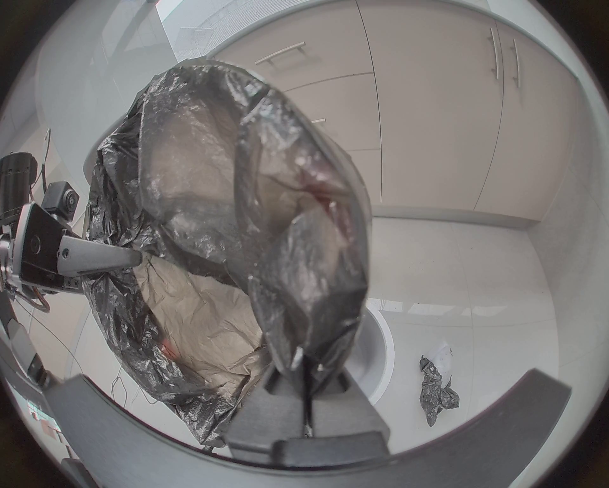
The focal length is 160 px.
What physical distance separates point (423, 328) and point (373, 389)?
32.9cm

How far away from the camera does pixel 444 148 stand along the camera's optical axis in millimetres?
348

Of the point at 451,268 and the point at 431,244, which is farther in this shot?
the point at 431,244

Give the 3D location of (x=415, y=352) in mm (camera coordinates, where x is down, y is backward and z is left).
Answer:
(302, -350, -310)

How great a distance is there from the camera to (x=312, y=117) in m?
0.42

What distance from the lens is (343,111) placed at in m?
0.38

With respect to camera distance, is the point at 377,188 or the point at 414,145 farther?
the point at 377,188

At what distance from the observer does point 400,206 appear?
0.57m

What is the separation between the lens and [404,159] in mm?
431

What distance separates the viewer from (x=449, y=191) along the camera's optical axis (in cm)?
43.8

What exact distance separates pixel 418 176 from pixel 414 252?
0.28m

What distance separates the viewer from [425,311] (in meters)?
0.41

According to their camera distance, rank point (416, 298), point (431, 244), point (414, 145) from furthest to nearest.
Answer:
point (431, 244), point (416, 298), point (414, 145)

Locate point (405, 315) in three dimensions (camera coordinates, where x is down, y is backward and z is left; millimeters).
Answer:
(217, -425, -307)

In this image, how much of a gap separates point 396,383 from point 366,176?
0.64 meters

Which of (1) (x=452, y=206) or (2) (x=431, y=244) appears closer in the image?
(1) (x=452, y=206)

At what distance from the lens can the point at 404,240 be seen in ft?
1.94

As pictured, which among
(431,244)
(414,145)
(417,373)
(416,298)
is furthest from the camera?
(431,244)

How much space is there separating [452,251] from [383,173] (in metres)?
0.40

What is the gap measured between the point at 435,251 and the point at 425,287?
162 millimetres

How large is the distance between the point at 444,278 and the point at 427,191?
1.002 ft

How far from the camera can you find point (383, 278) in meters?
0.53

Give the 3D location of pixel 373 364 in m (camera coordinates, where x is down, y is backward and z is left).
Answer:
(0.230, -0.256, -0.133)
